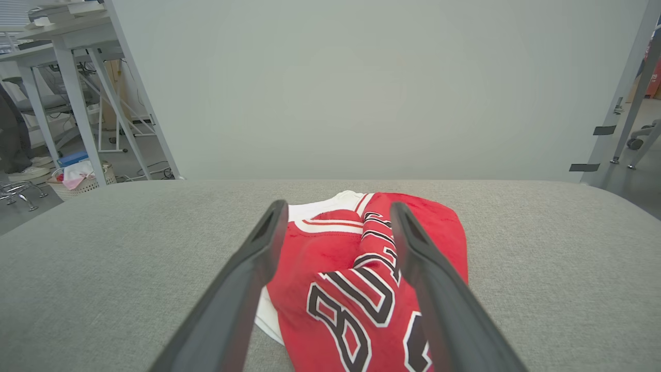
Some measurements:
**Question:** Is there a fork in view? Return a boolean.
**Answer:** false

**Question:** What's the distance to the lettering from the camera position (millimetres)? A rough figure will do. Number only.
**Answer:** 161

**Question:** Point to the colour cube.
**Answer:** can't see any colour cube

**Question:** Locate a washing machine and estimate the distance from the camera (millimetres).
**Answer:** can't see any washing machine

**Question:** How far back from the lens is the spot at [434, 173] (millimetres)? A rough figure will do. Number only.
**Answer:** 668

